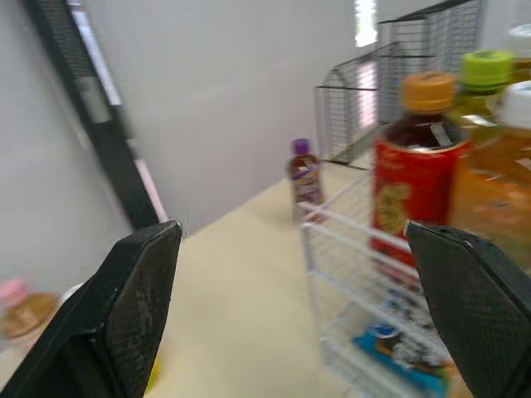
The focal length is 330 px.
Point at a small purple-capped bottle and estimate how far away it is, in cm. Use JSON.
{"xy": [304, 177], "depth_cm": 55.0}
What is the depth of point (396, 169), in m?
0.233
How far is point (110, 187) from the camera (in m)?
0.730
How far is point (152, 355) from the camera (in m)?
0.075
